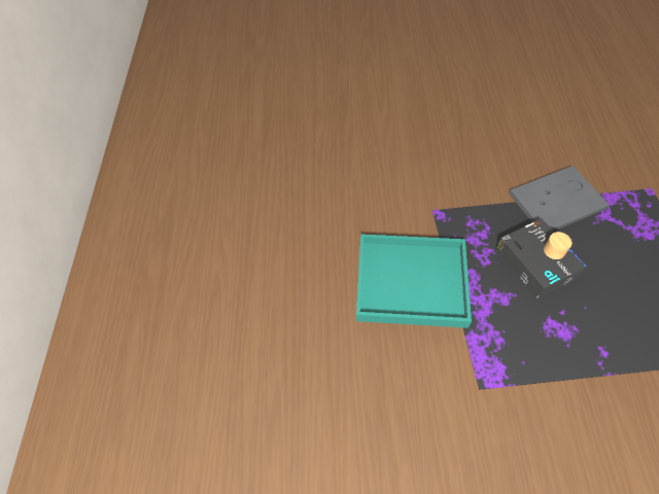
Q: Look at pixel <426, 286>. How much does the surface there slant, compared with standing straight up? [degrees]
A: 90 degrees
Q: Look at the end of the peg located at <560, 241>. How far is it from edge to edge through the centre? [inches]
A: 1.1 inches
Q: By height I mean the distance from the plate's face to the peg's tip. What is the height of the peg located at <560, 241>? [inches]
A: 1.0 inches
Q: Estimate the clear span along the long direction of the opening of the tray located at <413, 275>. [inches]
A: 5.5 inches
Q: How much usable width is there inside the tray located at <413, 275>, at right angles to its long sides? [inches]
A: 4.7 inches
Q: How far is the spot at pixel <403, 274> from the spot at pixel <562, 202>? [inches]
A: 10.9 inches
